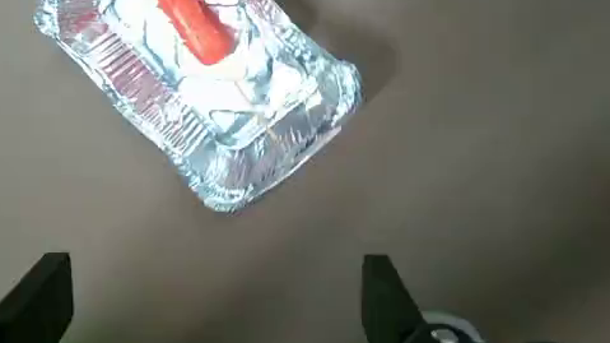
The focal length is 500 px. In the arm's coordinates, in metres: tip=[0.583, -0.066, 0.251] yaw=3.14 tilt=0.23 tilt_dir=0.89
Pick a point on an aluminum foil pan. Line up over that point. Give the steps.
Aluminum foil pan: pixel (200, 96)
Going straight down, the gripper lands at: (285, 74)
Gap right in the image: about -0.071 m
Gap up in the image: about -0.023 m
Image right, in the arm's axes = (cos(yaw), sin(yaw)) = (cos(3.14), sin(3.14)) = (-1.000, 0.002)
Image up, in the arm's axes = (-sin(yaw), cos(yaw)) = (-0.002, -1.000)
Move = gap right * image right + gap up * image up = -0.071 * (-1.000, 0.002) + (-0.023) * (-0.002, -1.000) = (0.071, 0.023) m
Goal = tip + move = (0.583, -0.066) + (0.071, 0.023) = (0.654, -0.043) m
Length of the move = sqrt(0.071^2 + 0.023^2) = 0.075 m
Lined up to begin with (within 0.02 m)? 0.075 >= 0.02, so no
